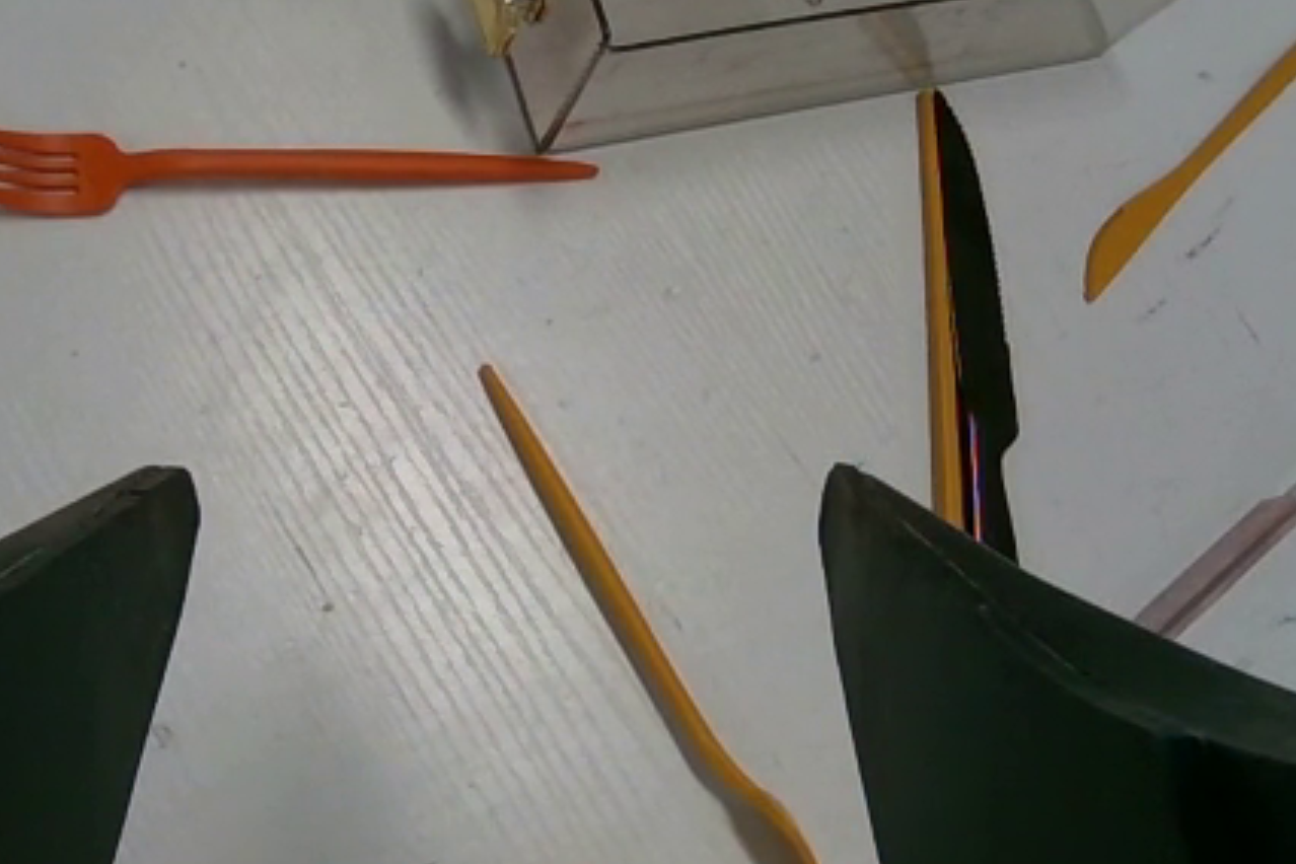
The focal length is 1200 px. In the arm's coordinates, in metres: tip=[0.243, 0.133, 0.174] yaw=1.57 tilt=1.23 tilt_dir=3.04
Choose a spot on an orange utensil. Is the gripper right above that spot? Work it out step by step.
Orange utensil: at (62, 174)
Where the gripper would land: (351, 637)
Offset right in the image ~ -0.082 m
Offset up in the image ~ 0.112 m
Image right, in the arm's axes = (cos(yaw), sin(yaw)) = (cos(1.57), sin(1.57)) = (0.001, 1.000)
Image up, in the arm's axes = (-sin(yaw), cos(yaw)) = (-1.000, 0.001)
Move = offset right * image right + offset up * image up = -0.082 * (0.001, 1.000) + 0.112 * (-1.000, 0.001) = (-0.112, -0.082) m
Goal = tip + move = (0.243, 0.133) + (-0.112, -0.082) = (0.131, 0.051) m
Distance to move = sqrt((-0.112)**2 + (-0.082)**2) = 0.139 m
Lined up (within 0.02 m)? 0.139 >= 0.02, so no
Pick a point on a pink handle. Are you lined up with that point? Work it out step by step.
Pink handle: at (1233, 555)
Where the gripper would land: (351, 637)
Offset right in the image ~ 0.276 m
Offset up in the image ~ 0.035 m
Image right, in the arm's axes = (cos(yaw), sin(yaw)) = (cos(1.57), sin(1.57)) = (0.001, 1.000)
Image up, in the arm's axes = (-sin(yaw), cos(yaw)) = (-1.000, 0.001)
Move = offset right * image right + offset up * image up = 0.276 * (0.001, 1.000) + 0.035 * (-1.000, 0.001) = (-0.035, 0.276) m
Goal = tip + move = (0.243, 0.133) + (-0.035, 0.276) = (0.208, 0.409) m
Distance to move = sqrt((-0.035)**2 + 0.276**2) = 0.278 m
Lined up (within 0.02 m)? 0.278 >= 0.02, so no
